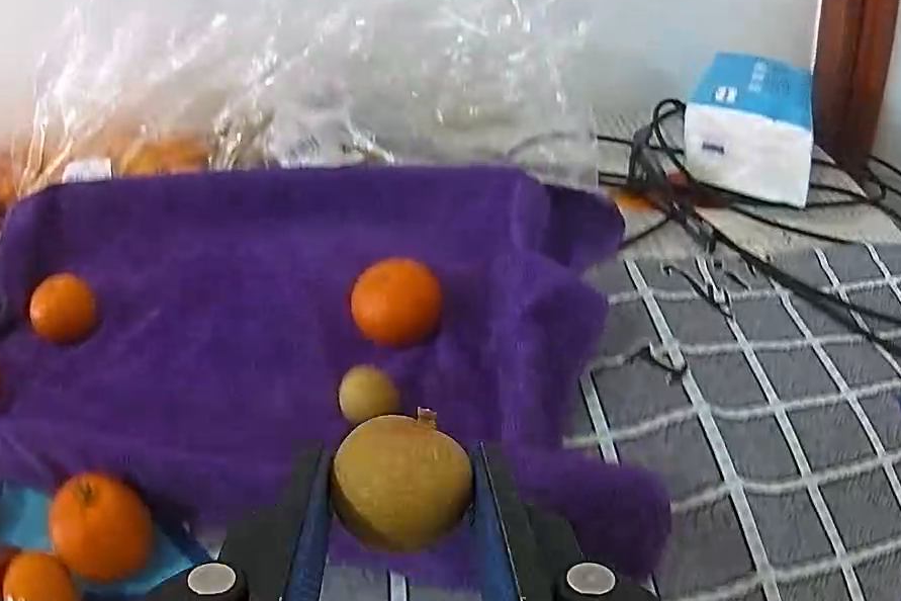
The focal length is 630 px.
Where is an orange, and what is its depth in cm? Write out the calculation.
Position in the image: (396, 303)
Edge pixels: (350, 303), (443, 303)
Size in the image = 443 - 350 = 93 px
Real size ~ 4.2 cm
Depth = focal length * real size / size in the image = 630 * 4.2 / 93 = 28.5 cm
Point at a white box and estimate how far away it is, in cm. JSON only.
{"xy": [747, 131], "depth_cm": 33.9}
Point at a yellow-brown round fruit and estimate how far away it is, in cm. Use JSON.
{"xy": [401, 492], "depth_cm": 10.3}
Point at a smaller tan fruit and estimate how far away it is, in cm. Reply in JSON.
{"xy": [368, 394], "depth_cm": 24.4}
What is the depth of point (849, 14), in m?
0.394
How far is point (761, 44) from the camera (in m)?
0.451
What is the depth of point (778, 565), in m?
0.176
